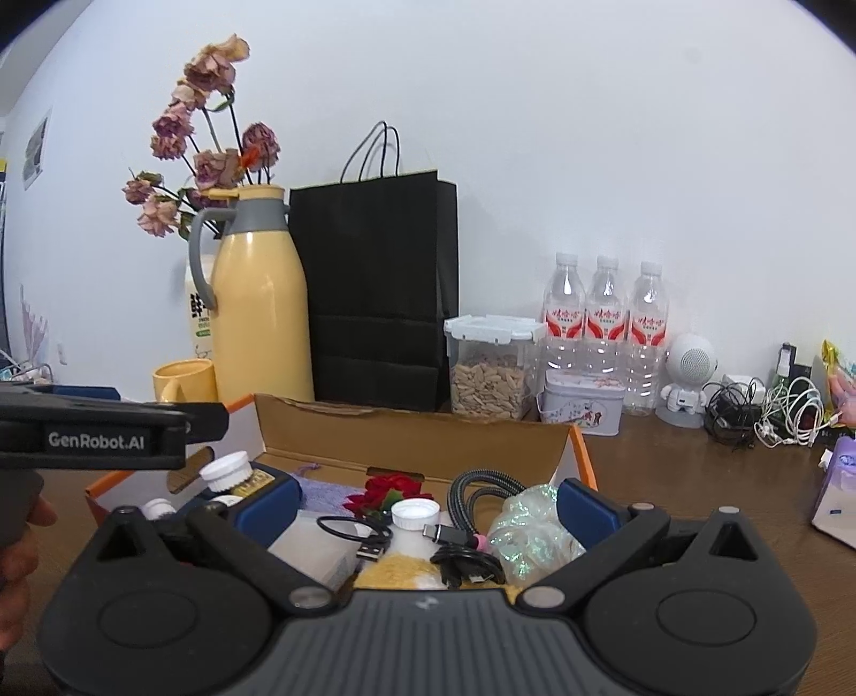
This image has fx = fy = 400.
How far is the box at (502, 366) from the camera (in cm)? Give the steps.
Physical size ≈ 11.3 cm
Edge pixels: (449, 362), (536, 370)
Size in pixels = √((536 − 449)² + (370 − 362)²) = 87 px
Depth = focal length × physical size / size in pixels = 400 × 11.3 / 87 = 52.0 cm
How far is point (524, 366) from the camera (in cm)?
48.1
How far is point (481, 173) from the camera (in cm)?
54.4
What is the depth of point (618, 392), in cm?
46.0
